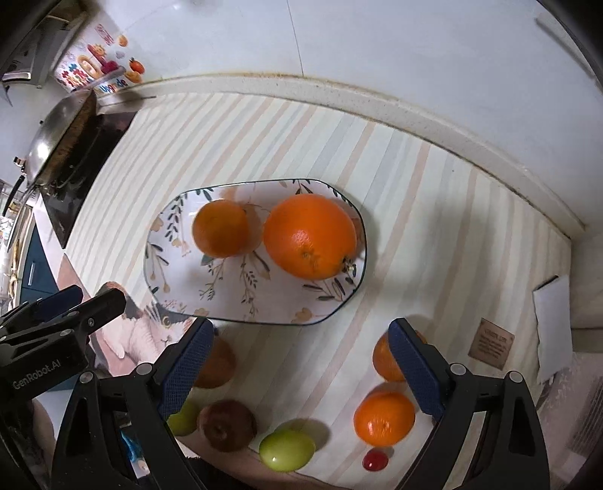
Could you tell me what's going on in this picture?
A black two-fingered gripper is open above a striped kitchen counter with a patterned plate holding two orange fruits, more fruit lying around it, and a pan on a stove in the corner.
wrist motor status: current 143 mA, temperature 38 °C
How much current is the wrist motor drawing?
143 mA
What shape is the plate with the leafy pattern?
A rounded rectangle
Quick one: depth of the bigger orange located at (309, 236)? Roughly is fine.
18 centimetres
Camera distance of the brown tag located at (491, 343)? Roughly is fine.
20 centimetres
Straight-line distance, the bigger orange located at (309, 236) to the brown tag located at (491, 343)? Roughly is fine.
26 centimetres
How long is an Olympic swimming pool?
50 metres
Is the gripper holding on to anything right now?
No, its fingers are open with nothing gripped between them.
